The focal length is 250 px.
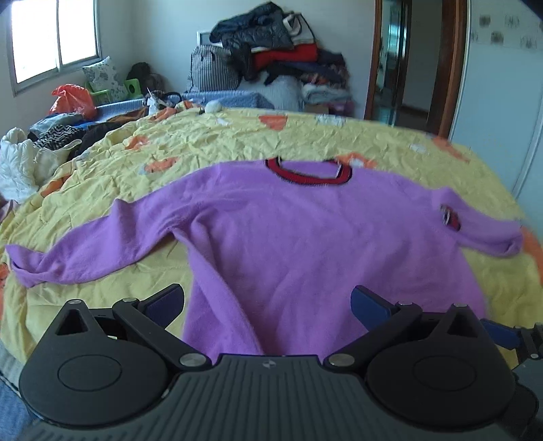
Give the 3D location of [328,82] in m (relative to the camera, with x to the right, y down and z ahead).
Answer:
(0.508, -1.213, 1.829)

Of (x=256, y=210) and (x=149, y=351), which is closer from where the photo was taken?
(x=149, y=351)

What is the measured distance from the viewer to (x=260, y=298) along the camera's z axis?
274 mm

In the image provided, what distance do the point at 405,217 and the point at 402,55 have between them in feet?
13.528

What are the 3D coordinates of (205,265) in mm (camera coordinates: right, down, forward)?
(-67, 42, 270)

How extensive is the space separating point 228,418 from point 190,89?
226.6 cm

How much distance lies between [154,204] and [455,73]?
1.675 meters

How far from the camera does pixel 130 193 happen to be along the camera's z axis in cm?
43.1

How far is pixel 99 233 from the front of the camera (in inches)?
13.83

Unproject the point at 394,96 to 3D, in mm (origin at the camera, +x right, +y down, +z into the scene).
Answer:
(2095, -2158, 3369)

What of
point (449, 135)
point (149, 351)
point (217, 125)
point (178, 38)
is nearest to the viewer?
point (149, 351)

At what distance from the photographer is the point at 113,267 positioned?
0.978ft

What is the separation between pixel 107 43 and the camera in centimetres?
172.0

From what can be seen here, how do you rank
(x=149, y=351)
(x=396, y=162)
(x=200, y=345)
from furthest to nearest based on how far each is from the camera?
(x=396, y=162) > (x=200, y=345) > (x=149, y=351)

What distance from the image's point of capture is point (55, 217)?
1.246ft

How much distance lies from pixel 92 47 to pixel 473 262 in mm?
3048

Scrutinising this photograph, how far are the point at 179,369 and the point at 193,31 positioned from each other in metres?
2.966

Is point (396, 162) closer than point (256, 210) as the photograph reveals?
No

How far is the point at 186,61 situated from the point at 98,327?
2.982 meters

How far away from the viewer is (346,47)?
6.074ft

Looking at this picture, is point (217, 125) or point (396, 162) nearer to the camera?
point (396, 162)

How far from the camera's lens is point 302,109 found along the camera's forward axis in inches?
77.16

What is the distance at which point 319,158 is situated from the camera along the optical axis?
1.743 feet
